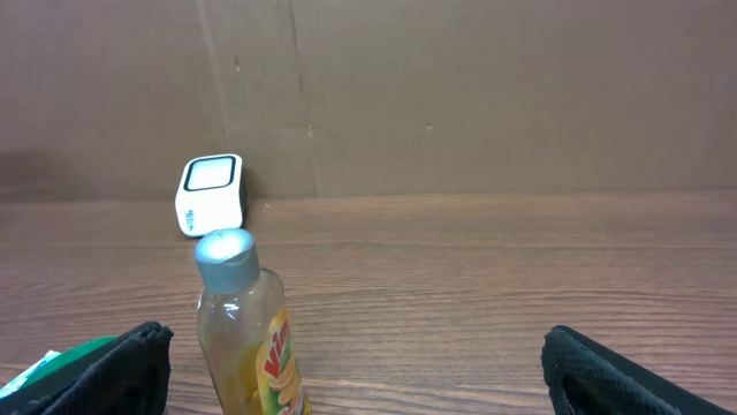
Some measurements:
How far is the spot at <31, 201> from where the picture was taken? Roughly is fine. Reply in plain English.
It's roughly 75cm from the lens.
which is nearer, the spot at <613, 311> or the spot at <357, 104>
Reply in plain English.
The spot at <613, 311> is in front.
The spot at <76, 281> closer than the spot at <601, 118>? Write 1 for yes and 0 for no.
1
What's the as-the-crow-flies distance from the spot at <29, 304> to the spot at <613, 311>? Roughly is fine. Reply in plain English.
~64cm
At what distance from the camera does the spot at <29, 304> appear? Roughly is fine. Reply in plain English.
The depth is 43cm.
Quick one: depth of the spot at <653, 59>? Roughly is fine. Reply in plain English.
Maybe 51cm.
